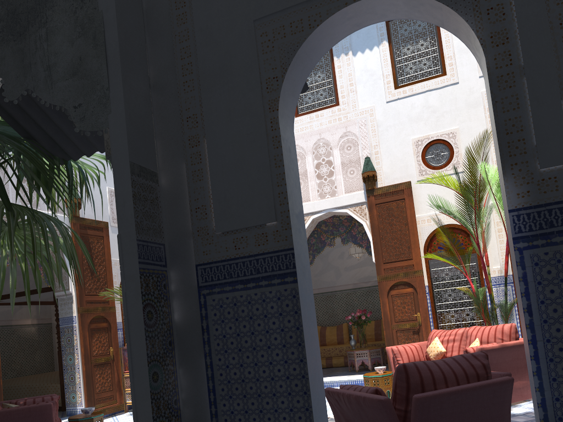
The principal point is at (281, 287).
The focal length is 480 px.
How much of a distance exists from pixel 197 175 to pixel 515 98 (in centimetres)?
115

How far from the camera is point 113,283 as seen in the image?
6543mm

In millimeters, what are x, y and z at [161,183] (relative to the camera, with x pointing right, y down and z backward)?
(-495, -428, -1993)

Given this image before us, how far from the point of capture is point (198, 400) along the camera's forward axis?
1899 millimetres

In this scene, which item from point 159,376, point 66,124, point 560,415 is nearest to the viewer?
point 560,415

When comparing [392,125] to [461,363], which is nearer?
[461,363]

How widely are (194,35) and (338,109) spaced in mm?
4913

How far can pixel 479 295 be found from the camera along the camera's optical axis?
17.2ft

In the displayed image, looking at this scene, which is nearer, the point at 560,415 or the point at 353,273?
the point at 560,415

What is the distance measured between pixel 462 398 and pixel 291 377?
3.04 ft

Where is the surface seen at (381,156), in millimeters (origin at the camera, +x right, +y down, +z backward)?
(1302, -1699, -6282)

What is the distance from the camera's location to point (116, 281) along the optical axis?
6.61 metres

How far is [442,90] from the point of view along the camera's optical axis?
602 centimetres

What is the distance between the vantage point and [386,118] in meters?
6.27

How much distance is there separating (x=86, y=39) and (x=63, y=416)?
525 centimetres

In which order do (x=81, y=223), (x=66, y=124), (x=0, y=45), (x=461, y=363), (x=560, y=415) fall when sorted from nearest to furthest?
1. (x=560, y=415)
2. (x=0, y=45)
3. (x=461, y=363)
4. (x=66, y=124)
5. (x=81, y=223)

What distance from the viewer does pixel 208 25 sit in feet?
6.26

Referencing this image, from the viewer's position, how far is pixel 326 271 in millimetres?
8918

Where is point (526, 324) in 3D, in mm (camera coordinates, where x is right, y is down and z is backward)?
(744, 114, -1460)

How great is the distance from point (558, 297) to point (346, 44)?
605cm

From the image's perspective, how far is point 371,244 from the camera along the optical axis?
6288 mm

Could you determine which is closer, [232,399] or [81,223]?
[232,399]

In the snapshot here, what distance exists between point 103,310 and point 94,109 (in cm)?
477
